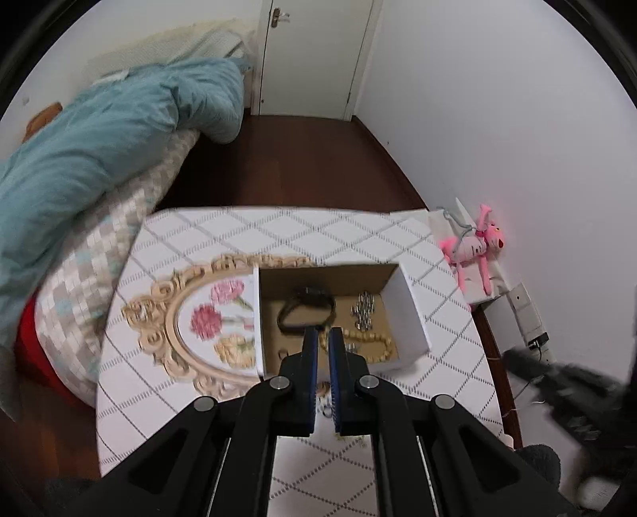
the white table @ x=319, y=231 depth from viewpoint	40.5 centimetres.
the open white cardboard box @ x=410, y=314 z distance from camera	27.0 centimetres.
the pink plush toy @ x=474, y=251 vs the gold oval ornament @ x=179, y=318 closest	The gold oval ornament.
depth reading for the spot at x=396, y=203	128.4 centimetres.
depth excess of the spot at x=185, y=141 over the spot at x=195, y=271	27.7 centimetres.
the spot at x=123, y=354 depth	22.3 centimetres.
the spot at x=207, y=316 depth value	28.4 centimetres.
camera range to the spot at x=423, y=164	114.3 centimetres.
